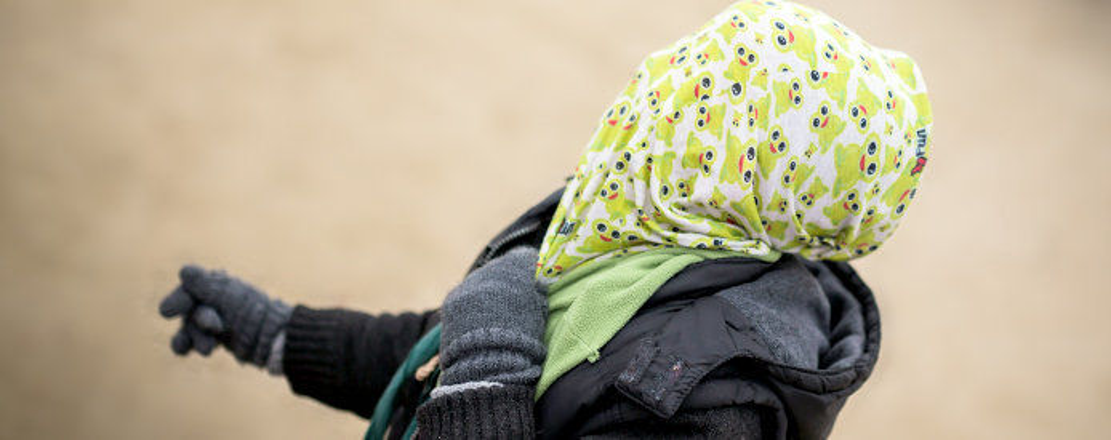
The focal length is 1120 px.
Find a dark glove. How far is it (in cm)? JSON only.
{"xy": [495, 325], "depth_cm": 82.0}
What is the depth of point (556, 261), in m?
0.874
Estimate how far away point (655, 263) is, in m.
0.854
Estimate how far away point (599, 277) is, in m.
0.847
